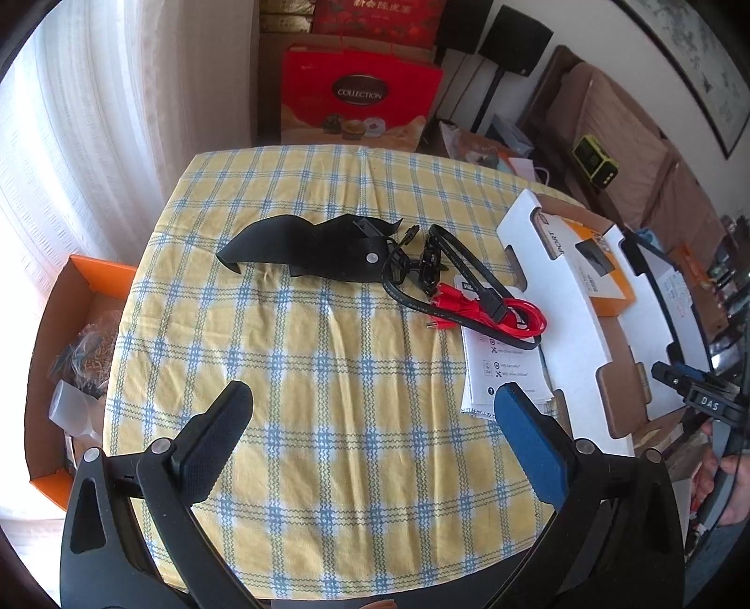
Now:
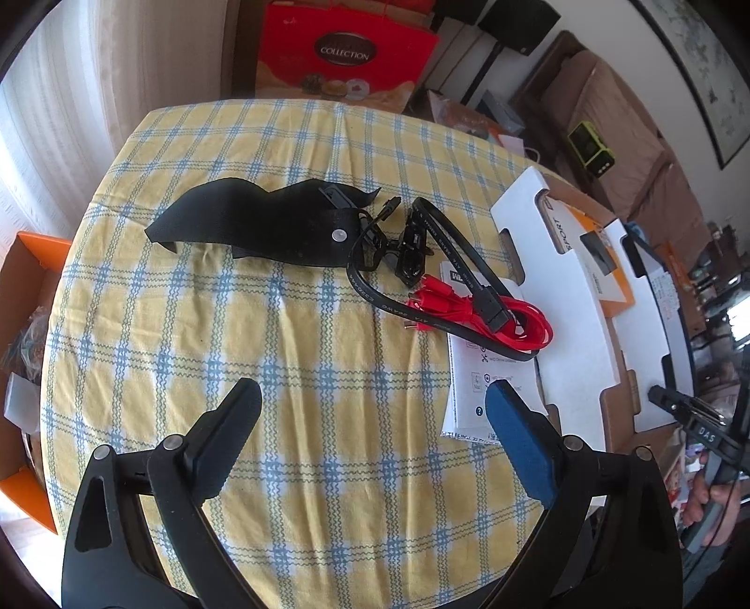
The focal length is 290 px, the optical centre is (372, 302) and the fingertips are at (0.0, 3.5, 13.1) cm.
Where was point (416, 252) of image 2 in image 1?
[433, 267]
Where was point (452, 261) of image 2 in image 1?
[462, 272]
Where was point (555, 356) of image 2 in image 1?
[556, 346]
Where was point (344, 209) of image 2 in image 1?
[374, 237]
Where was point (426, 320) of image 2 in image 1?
[442, 315]
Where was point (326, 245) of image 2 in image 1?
[363, 266]
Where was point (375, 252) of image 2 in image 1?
[400, 270]
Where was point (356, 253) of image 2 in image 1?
[386, 270]
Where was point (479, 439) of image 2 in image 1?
[493, 416]
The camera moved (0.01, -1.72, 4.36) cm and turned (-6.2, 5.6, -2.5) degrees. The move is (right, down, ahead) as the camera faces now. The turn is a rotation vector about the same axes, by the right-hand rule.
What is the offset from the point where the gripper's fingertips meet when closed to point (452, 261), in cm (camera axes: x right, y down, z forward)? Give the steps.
In image 1: (462, 272)
Lens distortion: small
Without the rotation = (462, 272) rotated by (6.2, -5.6, 2.5) degrees = (435, 244)
Parallax in x = 435 - 452 = -17 px
Pixels from centre = 435 - 372 = 63 px
Depth = (focal length * move right - pixels from centre * move ahead) / parallax = (290 * 0.01 - 63 * 4.36) / (-17) = (2.9 - 274.68) / (-17) = -271.78 / (-17) = 16.0 cm
Right of the camera ≈ 4.6 cm
Down from the camera ≈ -2.3 cm
Offset = (right, down, depth) - fingertips = (4.6, -2.3, 16.0) - (0.0, 3.5, 13.1) = (4.6, -5.8, 2.9) cm
Between the fingers? no
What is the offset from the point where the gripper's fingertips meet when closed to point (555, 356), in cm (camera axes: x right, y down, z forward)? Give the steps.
In image 1: (556, 346)
Lens distortion: large, but it has little effect on this depth
Without the rotation = (556, 346) rotated by (6.2, -5.6, 2.5) degrees = (515, 320)
Parallax in x = 515 - 555 = -40 px
Pixels from centre = 515 - 372 = 143 px
Depth = (focal length * move right - pixels from centre * move ahead) / parallax = (290 * 0.01 - 143 * 4.36) / (-40) = (2.9 - 623.48) / (-40) = -620.58 / (-40) = 15.5 cm
Right of the camera ≈ 11.6 cm
Down from the camera ≈ 3.4 cm
Offset = (right, down, depth) - fingertips = (11.6, 3.4, 15.5) - (0.0, 3.5, 13.1) = (11.6, -0.1, 2.4) cm
Between the fingers? no
